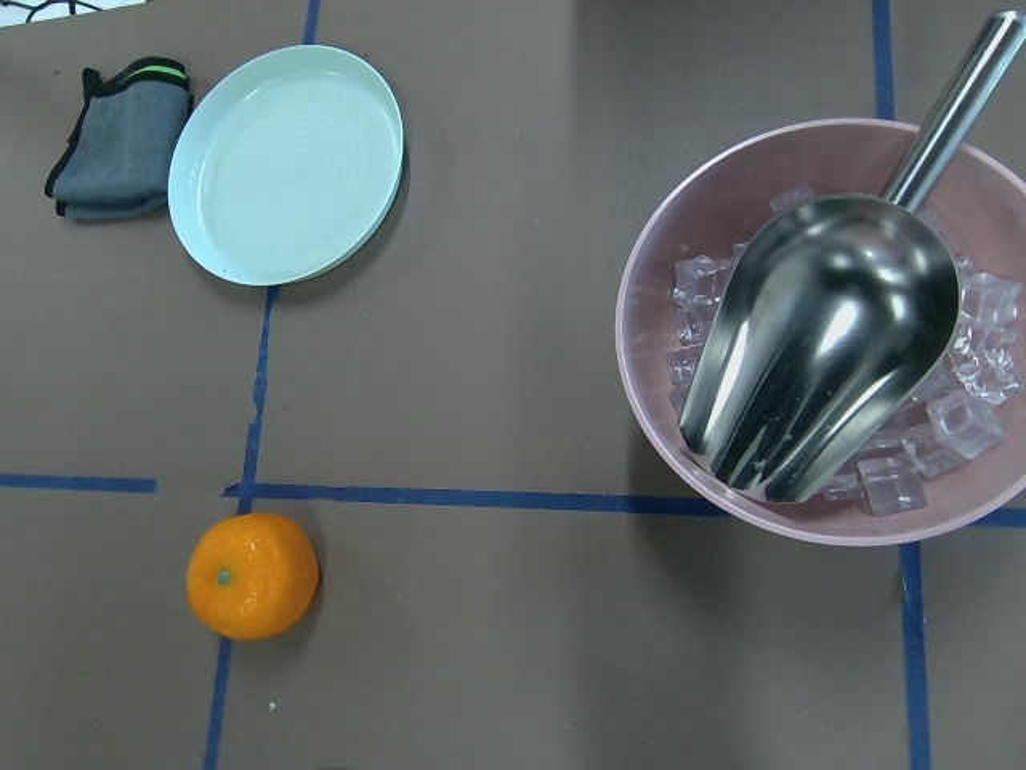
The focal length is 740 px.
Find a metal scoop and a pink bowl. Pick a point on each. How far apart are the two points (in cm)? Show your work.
Metal scoop: pixel (839, 312), depth ~ 34.4 cm
Pink bowl: pixel (717, 207), depth ~ 39.4 cm
Difference across the image ~ 7.4 cm
Depth difference = 39.4 - 34.4 = 5.0 cm
Total distance = sqrt(difference across the image**2 + depth difference**2) = sqrt(7.4**2 + 5.0**2) = 8.9 cm
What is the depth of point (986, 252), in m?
0.37
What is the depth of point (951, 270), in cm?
32.1
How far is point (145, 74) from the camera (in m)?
0.57
